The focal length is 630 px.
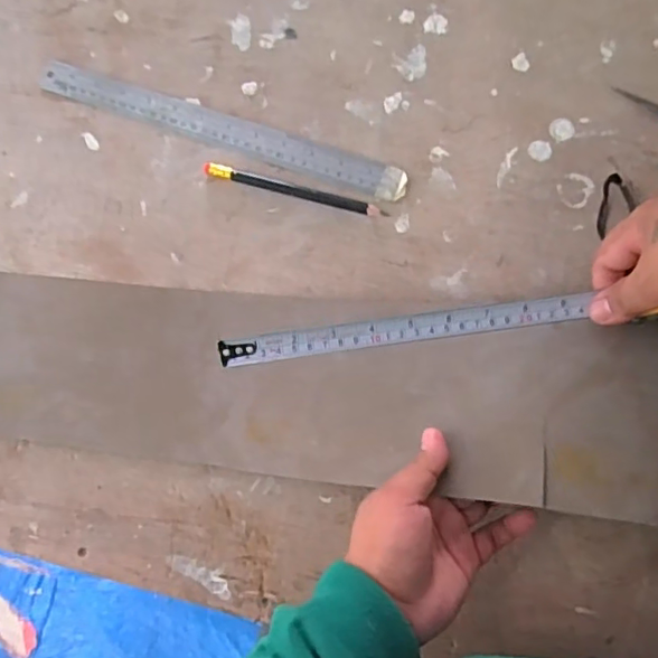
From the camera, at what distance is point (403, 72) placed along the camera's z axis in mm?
519

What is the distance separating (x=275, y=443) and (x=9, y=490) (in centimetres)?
23.8

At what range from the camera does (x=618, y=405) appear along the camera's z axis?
1.358 ft

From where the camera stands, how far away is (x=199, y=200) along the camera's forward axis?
0.53 metres

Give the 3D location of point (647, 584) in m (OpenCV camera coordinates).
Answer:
(0.228, 0.183, 0.455)

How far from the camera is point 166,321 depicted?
0.51m

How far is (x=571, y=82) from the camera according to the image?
0.50 meters

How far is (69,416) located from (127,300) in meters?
0.11

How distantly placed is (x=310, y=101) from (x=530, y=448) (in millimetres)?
325

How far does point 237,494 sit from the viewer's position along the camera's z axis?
49.7cm

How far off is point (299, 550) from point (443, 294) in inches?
8.95

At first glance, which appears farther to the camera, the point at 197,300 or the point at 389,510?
the point at 197,300

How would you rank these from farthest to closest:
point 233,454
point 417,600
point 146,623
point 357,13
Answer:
point 146,623
point 357,13
point 233,454
point 417,600

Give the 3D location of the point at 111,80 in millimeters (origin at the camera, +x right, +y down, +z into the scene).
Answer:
(-189, -216, 551)

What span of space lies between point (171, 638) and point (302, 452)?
97.0 cm

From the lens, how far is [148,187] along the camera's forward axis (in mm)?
538

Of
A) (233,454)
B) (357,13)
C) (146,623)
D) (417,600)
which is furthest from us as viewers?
(146,623)

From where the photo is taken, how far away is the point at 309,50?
0.53 metres

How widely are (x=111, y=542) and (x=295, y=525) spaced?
152 millimetres

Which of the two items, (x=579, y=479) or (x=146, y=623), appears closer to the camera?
(x=579, y=479)

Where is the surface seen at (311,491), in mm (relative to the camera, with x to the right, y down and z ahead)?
(-14, 127, 491)

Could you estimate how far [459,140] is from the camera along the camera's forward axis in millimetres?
506

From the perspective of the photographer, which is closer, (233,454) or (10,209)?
(233,454)
